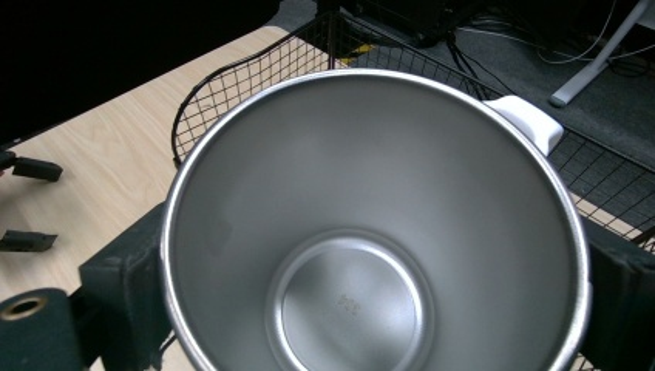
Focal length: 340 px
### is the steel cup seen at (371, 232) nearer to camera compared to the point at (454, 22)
yes

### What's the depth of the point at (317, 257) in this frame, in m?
The point at (317, 257) sits about 0.104 metres away.

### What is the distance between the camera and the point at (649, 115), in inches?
Approximately 54.3 inches.

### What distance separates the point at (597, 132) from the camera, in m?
About 1.320 metres.

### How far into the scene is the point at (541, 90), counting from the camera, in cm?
It's 145.2 centimetres away.

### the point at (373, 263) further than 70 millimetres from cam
yes

